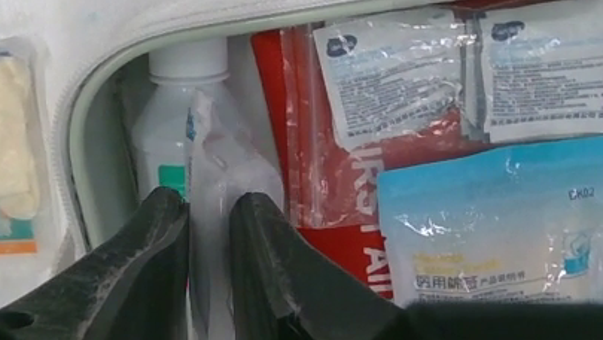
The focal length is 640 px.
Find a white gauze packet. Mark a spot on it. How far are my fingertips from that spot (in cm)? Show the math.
Where the fingertips would meet: pixel (209, 207), depth ≈ 14.9 cm
White gauze packet: pixel (547, 41), depth ≈ 22.3 cm
Ahead = object depth - fingertip depth = 22.3 - 14.9 = 7.4 cm
Right of the fingertips ≈ 11.7 cm
Down from the fingertips ≈ -4.9 cm
Total distance = sqrt(ahead^2 + right^2 + down^2) = sqrt(7.4^2 + 11.7^2 + (-4.9)^2) = 14.7 cm
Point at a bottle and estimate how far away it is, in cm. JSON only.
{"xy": [186, 64], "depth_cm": 22.4}
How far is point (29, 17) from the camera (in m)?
0.26
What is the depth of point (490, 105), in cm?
23.3
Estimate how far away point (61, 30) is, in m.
0.26
